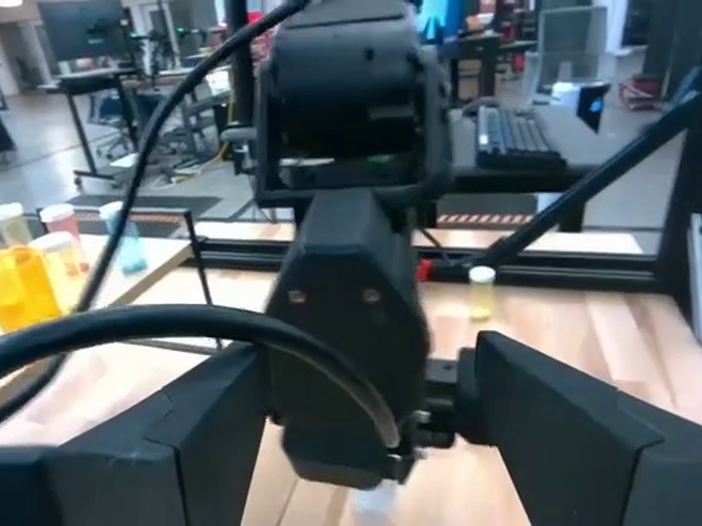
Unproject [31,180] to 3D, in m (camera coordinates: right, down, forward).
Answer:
(-2.880, -0.745, 4.127)

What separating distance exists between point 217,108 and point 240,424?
4707 mm

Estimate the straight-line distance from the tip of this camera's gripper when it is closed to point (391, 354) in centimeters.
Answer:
5.0

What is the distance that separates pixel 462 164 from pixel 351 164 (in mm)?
753

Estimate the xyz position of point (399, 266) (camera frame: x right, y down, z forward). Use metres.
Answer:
(0.017, 0.001, 0.165)

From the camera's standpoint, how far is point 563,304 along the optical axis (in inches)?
22.99

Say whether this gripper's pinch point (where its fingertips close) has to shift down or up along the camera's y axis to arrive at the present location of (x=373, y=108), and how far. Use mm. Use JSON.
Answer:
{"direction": "up", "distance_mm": 83}

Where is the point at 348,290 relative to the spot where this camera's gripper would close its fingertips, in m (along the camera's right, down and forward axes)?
(-0.006, -0.012, 0.040)

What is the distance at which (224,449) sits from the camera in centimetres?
7.4

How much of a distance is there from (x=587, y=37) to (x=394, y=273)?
3912 millimetres

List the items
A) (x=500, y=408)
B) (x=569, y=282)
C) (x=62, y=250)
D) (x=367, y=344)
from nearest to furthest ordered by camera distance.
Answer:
(x=500, y=408) < (x=367, y=344) < (x=62, y=250) < (x=569, y=282)

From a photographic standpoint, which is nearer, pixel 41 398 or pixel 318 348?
pixel 318 348

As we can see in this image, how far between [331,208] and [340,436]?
98 millimetres

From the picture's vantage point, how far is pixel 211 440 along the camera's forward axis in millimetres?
68

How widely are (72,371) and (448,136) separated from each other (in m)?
0.53

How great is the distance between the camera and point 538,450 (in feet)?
0.26

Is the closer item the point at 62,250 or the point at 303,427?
the point at 303,427

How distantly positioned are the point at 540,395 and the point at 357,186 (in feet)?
0.42

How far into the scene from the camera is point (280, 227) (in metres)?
0.87

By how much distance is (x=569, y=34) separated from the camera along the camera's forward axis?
3.35 meters

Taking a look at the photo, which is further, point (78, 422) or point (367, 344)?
point (78, 422)

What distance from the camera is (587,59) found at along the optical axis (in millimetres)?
3384

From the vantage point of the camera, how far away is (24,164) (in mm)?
4663

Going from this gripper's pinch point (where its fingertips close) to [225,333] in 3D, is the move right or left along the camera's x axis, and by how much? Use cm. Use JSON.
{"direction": "left", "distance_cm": 3.0}

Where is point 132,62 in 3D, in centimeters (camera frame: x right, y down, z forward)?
(-178.4, -164.0, 378.2)

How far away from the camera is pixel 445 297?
62.0cm

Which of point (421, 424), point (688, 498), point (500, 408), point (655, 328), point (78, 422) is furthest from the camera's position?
point (655, 328)
